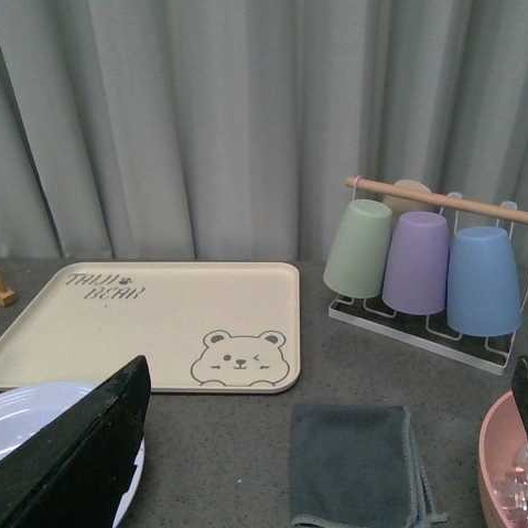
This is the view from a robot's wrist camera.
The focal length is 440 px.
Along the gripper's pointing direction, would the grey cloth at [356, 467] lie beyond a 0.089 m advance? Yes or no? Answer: yes
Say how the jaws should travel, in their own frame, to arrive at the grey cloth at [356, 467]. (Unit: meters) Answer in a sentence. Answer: The fingertips will meet the grey cloth at [356, 467] after a gripper-frame move of 0.05 m right, 0.29 m down and 0.18 m forward.
